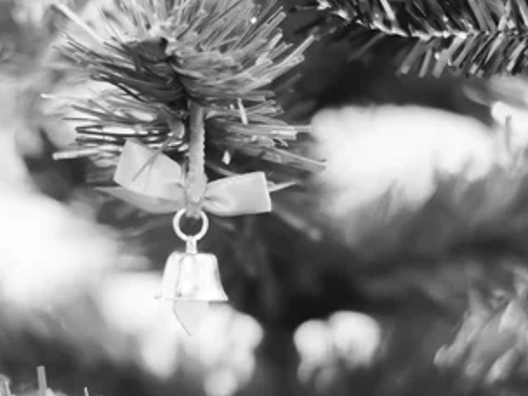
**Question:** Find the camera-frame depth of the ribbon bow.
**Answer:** 42.7 centimeters

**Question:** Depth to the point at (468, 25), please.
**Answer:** 42.2 centimeters

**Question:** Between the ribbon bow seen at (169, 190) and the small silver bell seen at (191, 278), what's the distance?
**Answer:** 2.9 centimeters

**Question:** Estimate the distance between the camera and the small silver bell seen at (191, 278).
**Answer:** 41.8 centimeters

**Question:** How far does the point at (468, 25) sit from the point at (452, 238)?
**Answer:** 9.9 centimeters

